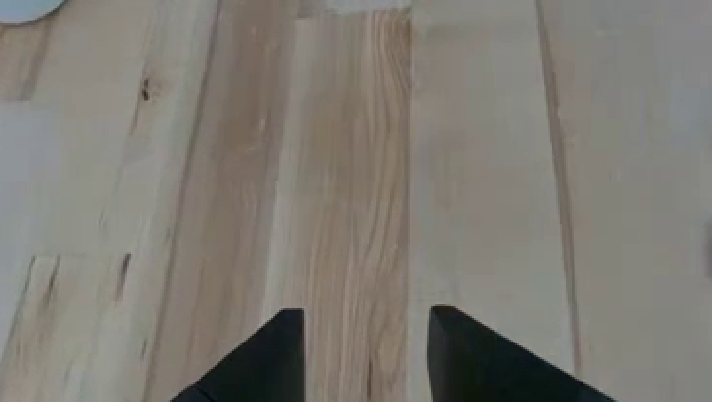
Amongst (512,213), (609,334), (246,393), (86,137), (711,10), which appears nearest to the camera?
(246,393)

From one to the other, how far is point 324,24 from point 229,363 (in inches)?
7.28

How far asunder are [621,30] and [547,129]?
0.047 metres

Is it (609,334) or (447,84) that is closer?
(609,334)

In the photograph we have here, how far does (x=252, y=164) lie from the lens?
0.217 metres

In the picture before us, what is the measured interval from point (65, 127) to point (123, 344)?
9.8 cm

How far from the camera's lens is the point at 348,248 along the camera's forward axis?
7.67 inches

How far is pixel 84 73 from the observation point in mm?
254

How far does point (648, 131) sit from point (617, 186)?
0.071 feet

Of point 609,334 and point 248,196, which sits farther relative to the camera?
point 248,196

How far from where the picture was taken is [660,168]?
190 mm

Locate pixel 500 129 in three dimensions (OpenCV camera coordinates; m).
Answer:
(0.046, -0.023, 0.206)

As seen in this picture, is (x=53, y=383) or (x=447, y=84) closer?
(x=53, y=383)

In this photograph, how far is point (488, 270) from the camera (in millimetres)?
184

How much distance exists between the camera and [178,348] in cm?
18.8

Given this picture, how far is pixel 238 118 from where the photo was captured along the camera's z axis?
0.228m

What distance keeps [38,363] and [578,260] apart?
0.168 m

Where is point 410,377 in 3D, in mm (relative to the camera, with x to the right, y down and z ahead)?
(15, 48, 172)

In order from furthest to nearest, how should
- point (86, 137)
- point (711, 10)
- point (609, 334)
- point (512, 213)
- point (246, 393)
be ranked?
point (86, 137) → point (711, 10) → point (512, 213) → point (609, 334) → point (246, 393)

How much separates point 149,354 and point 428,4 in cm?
15.7

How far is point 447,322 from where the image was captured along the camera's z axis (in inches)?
3.97

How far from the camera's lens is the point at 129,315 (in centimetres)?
19.6

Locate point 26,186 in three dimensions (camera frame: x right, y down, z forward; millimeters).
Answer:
(-124, -6, 230)
